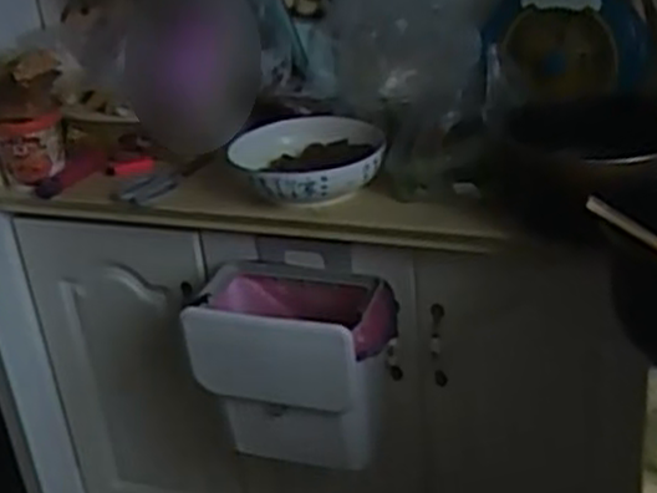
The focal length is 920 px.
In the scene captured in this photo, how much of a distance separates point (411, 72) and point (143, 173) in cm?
45.3

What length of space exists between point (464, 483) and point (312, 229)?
18.66 inches

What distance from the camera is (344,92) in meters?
1.426

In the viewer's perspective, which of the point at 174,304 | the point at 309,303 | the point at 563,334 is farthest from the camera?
the point at 174,304

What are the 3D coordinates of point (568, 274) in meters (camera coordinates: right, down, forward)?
(0.291, 0.034, 1.105)

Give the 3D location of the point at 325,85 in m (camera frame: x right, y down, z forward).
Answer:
(-0.005, -0.249, 1.422)

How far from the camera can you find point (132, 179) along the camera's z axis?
1.459 m

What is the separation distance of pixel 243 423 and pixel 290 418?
84 millimetres

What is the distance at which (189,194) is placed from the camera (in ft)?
4.450

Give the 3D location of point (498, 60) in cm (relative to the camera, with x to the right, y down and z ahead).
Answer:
(23.3, -25.5, 125.2)

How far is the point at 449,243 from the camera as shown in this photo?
1212 mm

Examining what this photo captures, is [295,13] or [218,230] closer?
[218,230]

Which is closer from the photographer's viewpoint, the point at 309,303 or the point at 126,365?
the point at 309,303

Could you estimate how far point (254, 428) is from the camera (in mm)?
1340

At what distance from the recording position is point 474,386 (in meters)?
1.361

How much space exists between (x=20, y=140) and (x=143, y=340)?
0.390 metres

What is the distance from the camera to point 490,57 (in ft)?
4.096

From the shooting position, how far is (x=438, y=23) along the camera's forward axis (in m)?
1.453

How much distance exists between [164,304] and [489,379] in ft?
1.751

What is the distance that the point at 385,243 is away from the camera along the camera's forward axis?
4.139 feet

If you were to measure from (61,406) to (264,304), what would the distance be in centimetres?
57.6

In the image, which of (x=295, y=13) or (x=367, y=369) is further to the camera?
(x=295, y=13)

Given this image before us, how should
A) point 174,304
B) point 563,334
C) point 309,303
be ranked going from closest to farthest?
point 563,334 < point 309,303 < point 174,304
